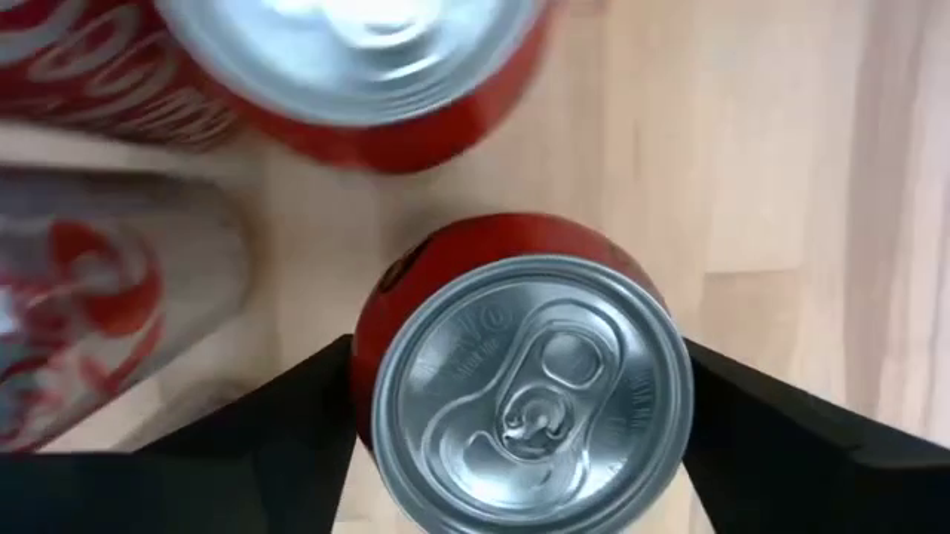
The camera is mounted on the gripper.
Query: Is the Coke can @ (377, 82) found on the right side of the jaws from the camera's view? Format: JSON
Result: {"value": false}
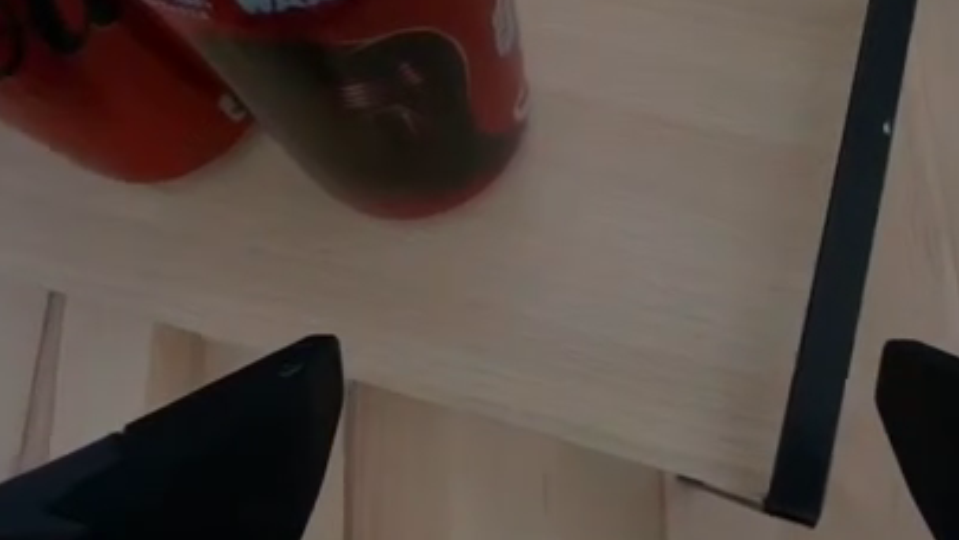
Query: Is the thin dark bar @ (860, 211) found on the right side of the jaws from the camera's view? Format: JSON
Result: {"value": true}
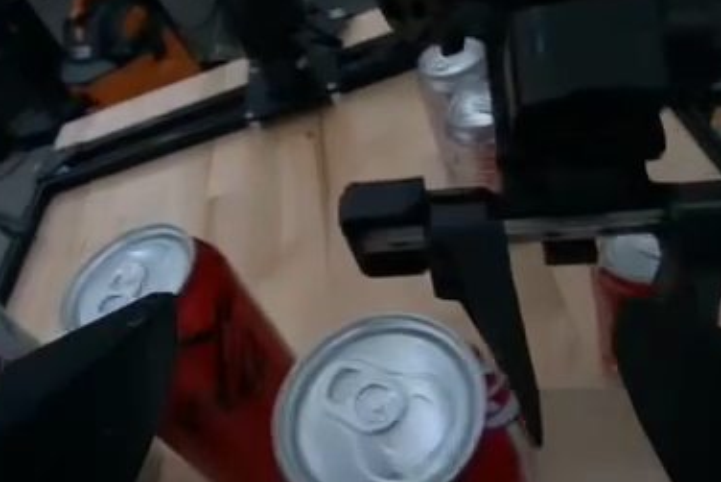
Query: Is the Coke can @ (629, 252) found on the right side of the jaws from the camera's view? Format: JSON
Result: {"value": true}
